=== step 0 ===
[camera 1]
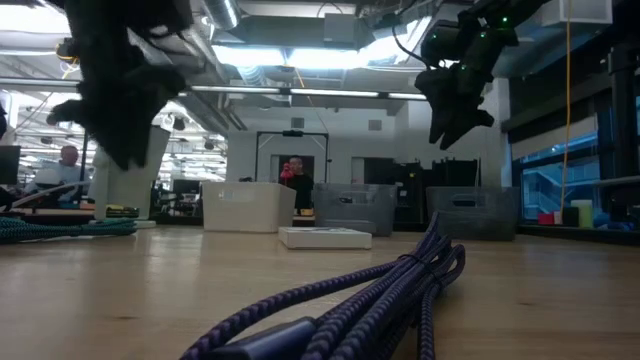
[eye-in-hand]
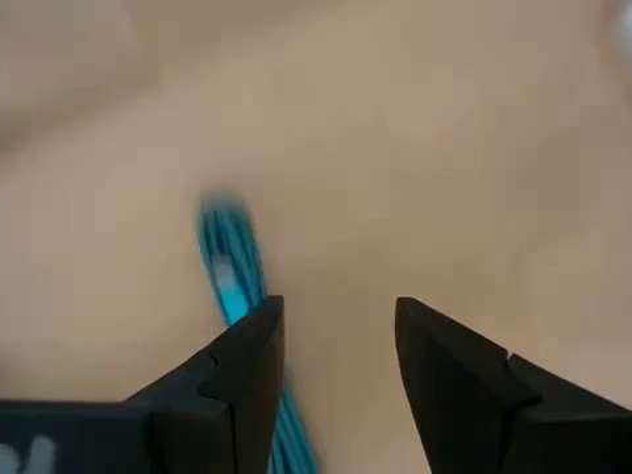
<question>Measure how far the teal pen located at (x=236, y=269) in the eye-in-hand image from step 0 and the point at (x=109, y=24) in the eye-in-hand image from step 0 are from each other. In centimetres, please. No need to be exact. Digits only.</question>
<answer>12</answer>
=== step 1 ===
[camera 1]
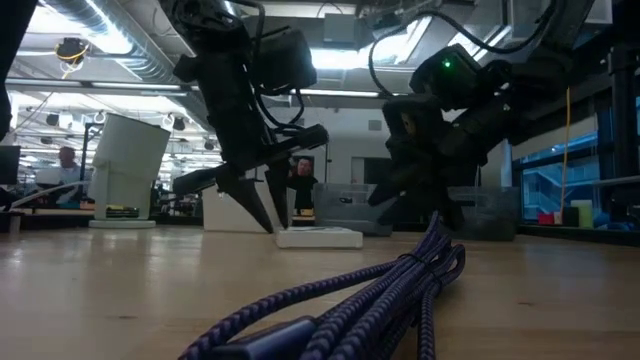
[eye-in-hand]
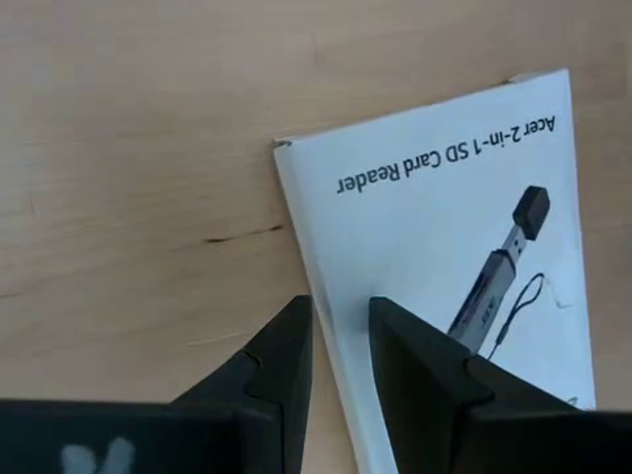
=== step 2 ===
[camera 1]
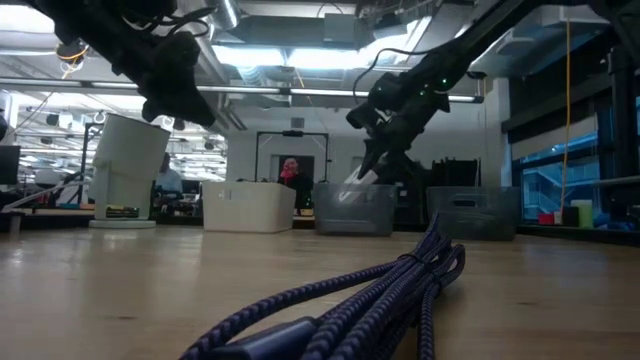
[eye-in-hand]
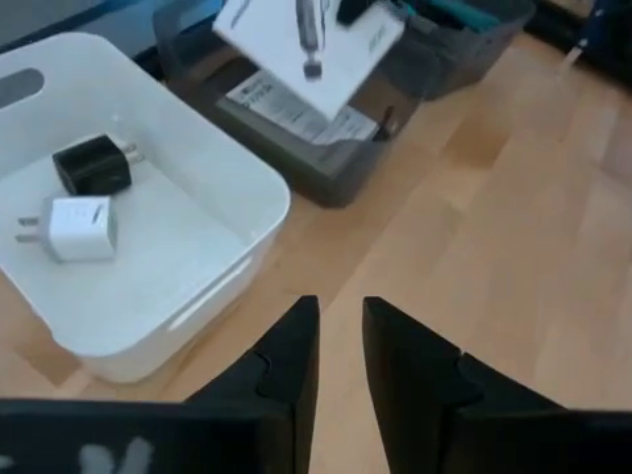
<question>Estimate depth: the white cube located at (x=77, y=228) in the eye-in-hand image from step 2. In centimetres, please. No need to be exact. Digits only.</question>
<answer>24</answer>
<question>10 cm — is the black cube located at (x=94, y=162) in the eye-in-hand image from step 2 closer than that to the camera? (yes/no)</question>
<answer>No.</answer>
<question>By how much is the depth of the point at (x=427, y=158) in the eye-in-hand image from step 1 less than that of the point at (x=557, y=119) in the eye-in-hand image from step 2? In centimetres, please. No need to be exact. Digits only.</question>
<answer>38</answer>
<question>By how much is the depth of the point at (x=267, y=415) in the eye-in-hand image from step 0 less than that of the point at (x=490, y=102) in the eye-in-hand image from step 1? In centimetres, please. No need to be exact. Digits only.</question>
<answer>4</answer>
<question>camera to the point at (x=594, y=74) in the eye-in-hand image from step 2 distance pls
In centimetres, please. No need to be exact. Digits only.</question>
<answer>57</answer>
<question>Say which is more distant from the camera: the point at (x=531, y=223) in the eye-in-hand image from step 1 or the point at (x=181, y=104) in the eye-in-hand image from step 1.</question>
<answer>point at (x=531, y=223) in the eye-in-hand image from step 1</answer>
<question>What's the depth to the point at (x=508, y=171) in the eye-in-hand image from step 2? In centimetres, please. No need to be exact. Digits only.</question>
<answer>42</answer>
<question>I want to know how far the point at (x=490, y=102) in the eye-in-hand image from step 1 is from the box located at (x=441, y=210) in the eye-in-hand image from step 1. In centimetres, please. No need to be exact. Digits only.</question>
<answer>3</answer>
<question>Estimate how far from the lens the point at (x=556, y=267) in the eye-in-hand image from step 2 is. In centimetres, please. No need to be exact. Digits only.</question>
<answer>36</answer>
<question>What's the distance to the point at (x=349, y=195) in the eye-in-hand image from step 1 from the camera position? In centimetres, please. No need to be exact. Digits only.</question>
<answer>10</answer>
